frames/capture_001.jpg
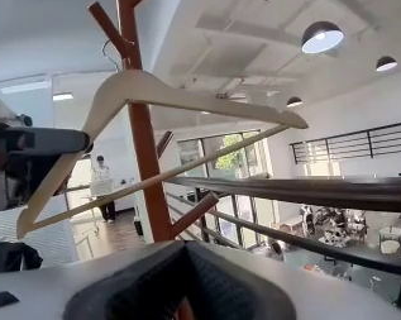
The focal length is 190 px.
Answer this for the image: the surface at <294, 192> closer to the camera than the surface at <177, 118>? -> Yes
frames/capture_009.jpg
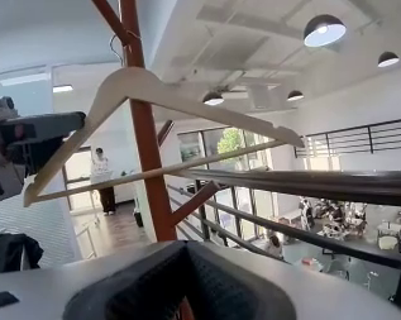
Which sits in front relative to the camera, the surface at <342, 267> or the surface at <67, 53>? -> The surface at <67, 53>
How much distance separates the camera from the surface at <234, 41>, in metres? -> Approximately 3.48 m
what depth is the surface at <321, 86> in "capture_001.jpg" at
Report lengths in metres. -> Approximately 4.65 m
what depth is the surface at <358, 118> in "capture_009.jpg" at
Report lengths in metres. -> Approximately 4.19 m
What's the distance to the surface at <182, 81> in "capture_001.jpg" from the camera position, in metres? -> Approximately 4.51 m
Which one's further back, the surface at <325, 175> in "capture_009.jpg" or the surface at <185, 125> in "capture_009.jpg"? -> The surface at <185, 125> in "capture_009.jpg"
